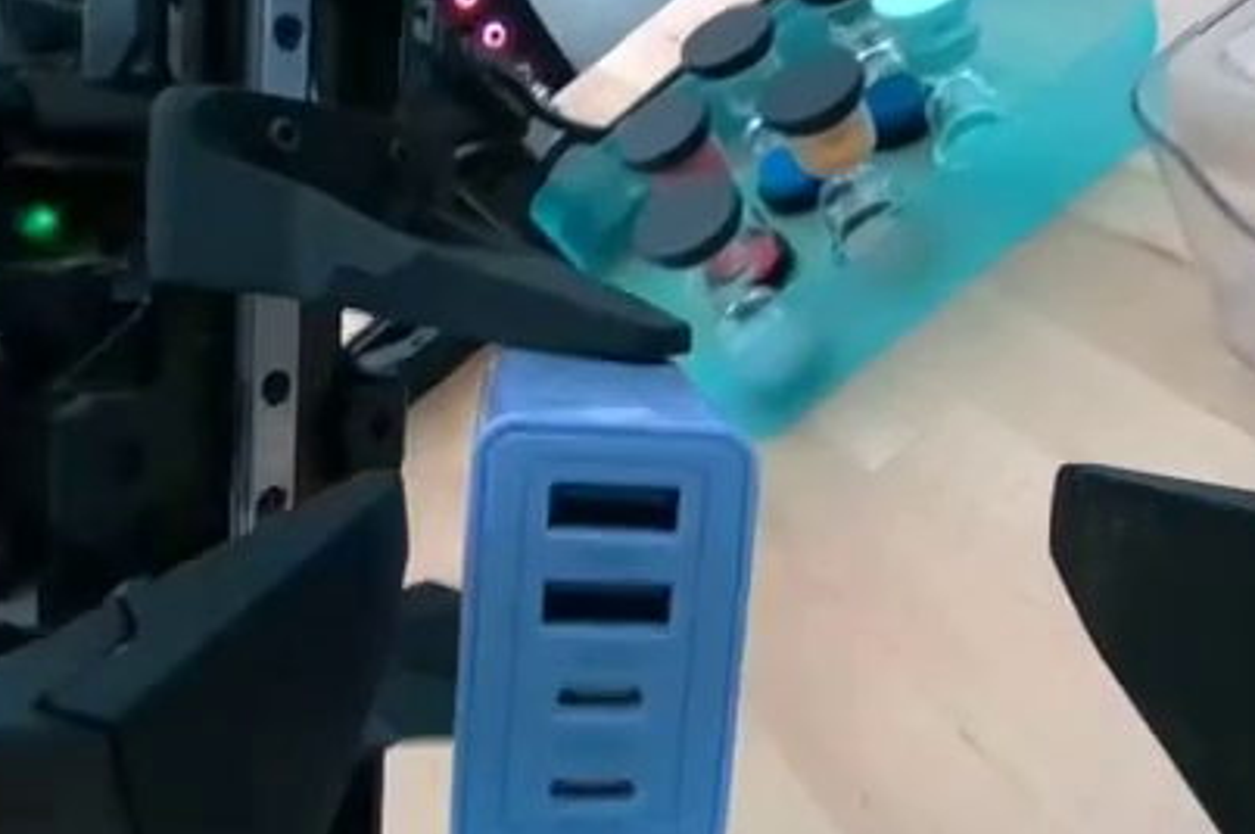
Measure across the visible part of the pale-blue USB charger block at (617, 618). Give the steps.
True span ≈ 2.7 cm
Opposite edges: (465, 608), (742, 628)
Span in pixels = √((742 − 465)² + (628 − 608)²) = 278 px
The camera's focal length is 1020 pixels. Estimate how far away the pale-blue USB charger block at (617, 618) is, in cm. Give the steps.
Depth = focal length × true span / span in pixels = 1020 × 2.7 / 278 = 9.9 cm
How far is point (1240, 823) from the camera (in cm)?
8.0
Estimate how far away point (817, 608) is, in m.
0.374
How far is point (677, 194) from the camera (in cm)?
40.3
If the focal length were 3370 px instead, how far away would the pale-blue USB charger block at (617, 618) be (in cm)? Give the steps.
Depth = focal length × true span / span in pixels = 3370 × 2.7 / 278 = 32.7 cm
